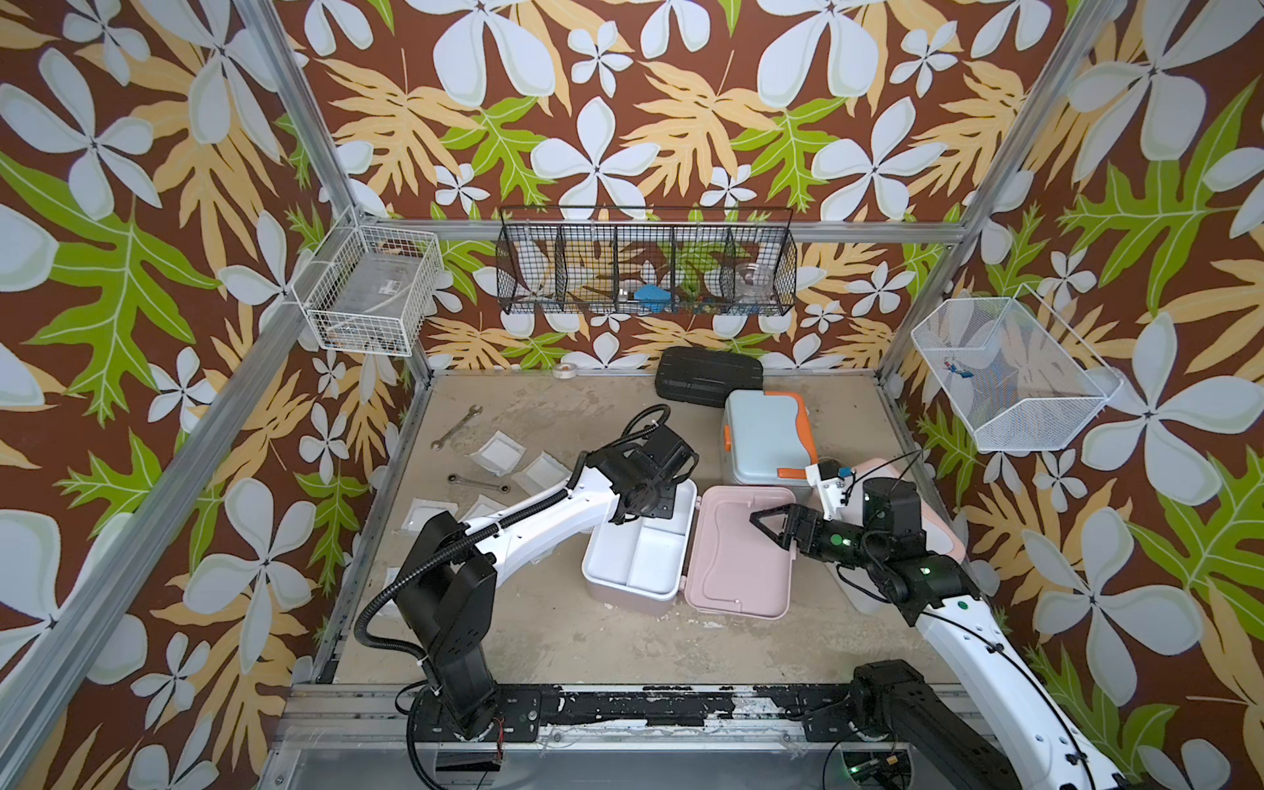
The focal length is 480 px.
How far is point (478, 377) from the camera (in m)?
1.258
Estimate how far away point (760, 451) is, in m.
0.897
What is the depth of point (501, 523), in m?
0.483
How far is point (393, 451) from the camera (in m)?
1.132
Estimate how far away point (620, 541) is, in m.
0.827
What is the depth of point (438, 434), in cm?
111.1
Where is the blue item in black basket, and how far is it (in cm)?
(654, 299), 96.4 cm
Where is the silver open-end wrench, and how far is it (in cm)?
(473, 409), 115.6 cm
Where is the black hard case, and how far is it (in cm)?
(707, 375), 112.1 cm
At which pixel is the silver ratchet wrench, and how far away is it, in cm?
(454, 478), 103.1 cm
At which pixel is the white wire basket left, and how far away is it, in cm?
(367, 296), 86.6 cm
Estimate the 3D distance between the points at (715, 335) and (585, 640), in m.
0.744
